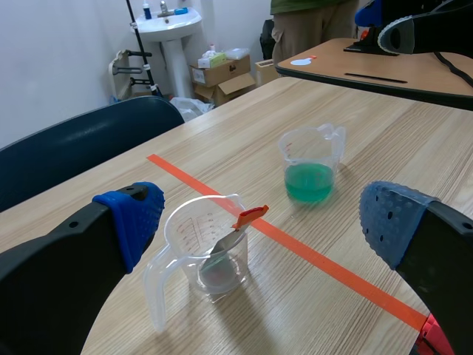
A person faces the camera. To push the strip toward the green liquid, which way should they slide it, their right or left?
right

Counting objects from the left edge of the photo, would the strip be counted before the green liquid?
no

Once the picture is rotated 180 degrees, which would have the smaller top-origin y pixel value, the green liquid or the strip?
the strip

